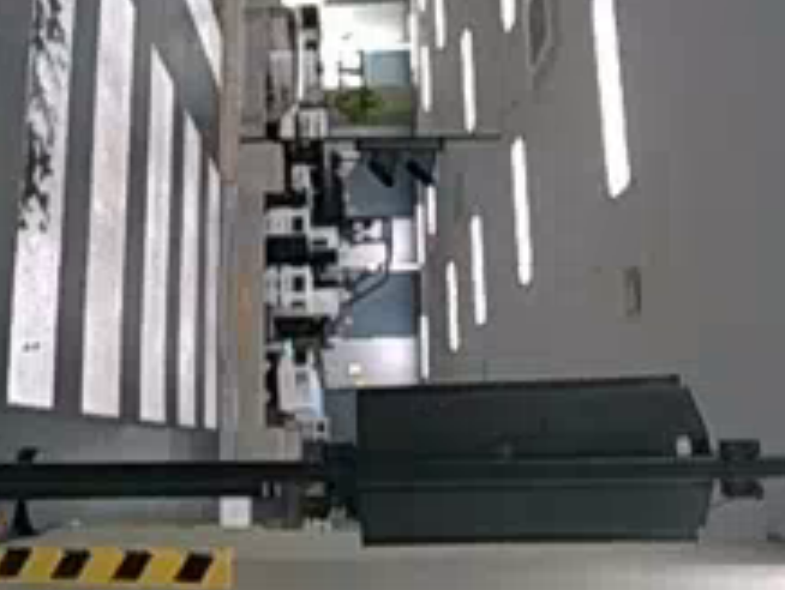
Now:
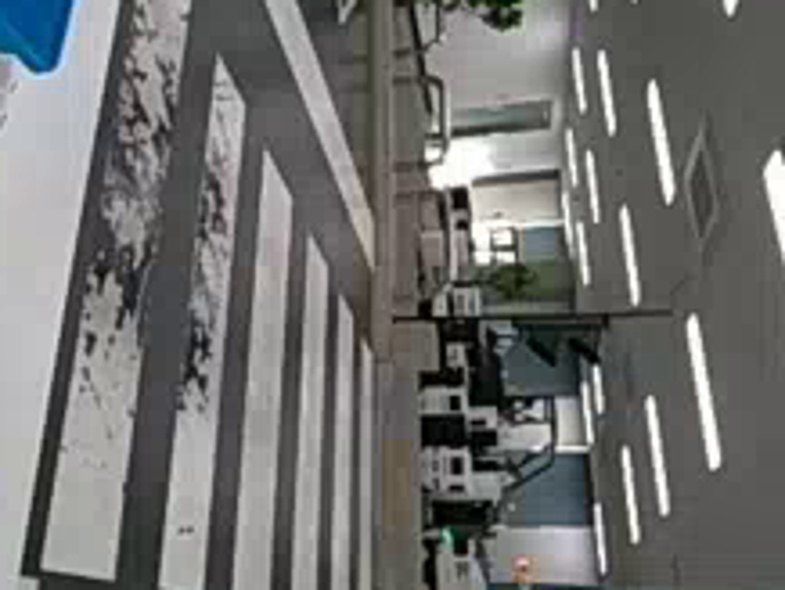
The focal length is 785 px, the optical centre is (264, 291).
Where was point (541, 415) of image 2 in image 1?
[379, 235]
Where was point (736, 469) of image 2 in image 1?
[543, 282]
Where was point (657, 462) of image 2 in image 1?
[477, 277]
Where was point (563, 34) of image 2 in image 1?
out of view
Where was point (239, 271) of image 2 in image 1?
[79, 83]
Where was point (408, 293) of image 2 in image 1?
[256, 113]
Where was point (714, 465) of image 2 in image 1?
[525, 279]
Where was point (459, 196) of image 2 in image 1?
[309, 14]
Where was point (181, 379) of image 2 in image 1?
[21, 196]
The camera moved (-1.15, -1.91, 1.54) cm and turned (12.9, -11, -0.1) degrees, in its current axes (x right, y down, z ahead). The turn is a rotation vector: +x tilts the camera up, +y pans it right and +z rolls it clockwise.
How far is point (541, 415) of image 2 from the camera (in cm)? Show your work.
Match in image 1: (379, 235)
Lens distortion: small
Corrected for the turn = (379, 235) rotated by (-12.9, 11, 0.1) degrees = (542, 415)
Disparity in x = 542 - 541 = 1 px, too small to triangulate
Depth by eye ≈ 1122.9 cm
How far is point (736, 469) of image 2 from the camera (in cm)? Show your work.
Match in image 1: (543, 282)
Lens distortion: small
Corrected for the turn = (543, 282) rotated by (-12.9, 11, 0.1) degrees = (738, 470)
Disparity in x = 738 - 736 = 2 px, too small to triangulate
Depth by eye ≈ 560.0 cm
